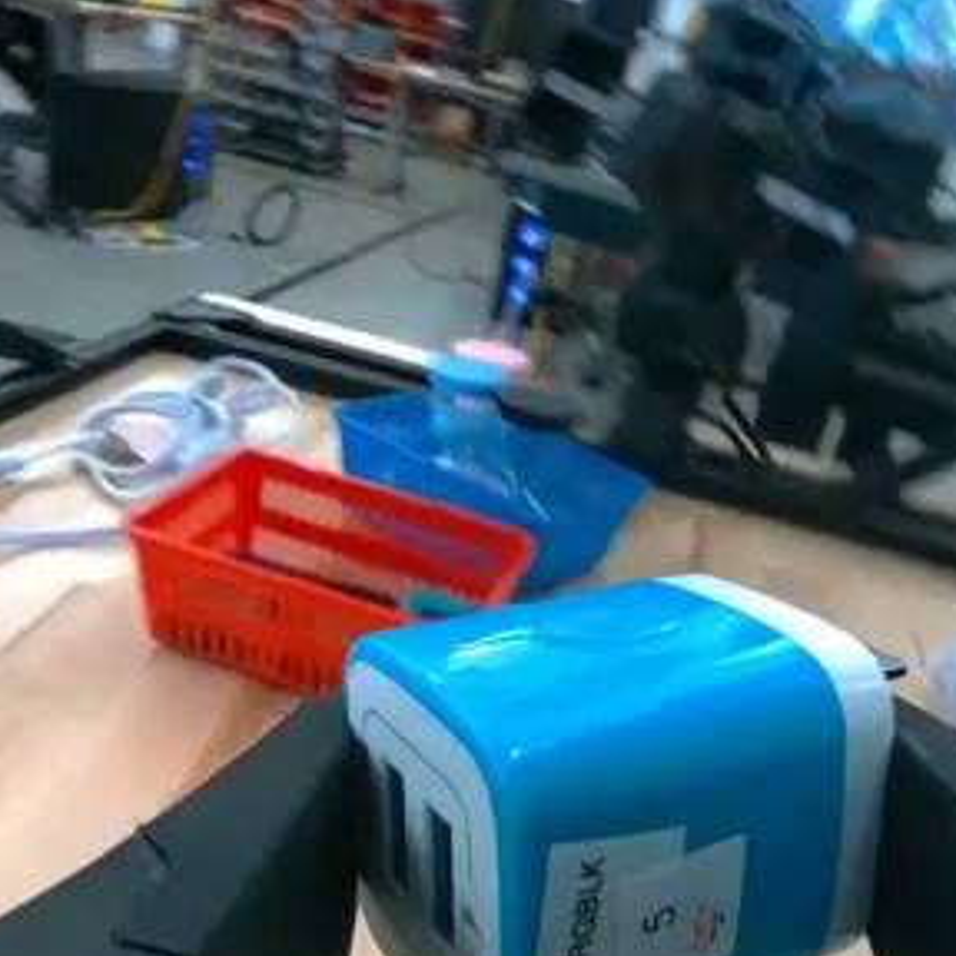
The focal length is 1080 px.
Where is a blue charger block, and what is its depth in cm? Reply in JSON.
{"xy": [622, 735], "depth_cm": 8.1}
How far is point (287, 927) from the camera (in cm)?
7.5
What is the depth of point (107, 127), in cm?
396.0
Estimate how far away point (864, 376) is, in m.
1.01
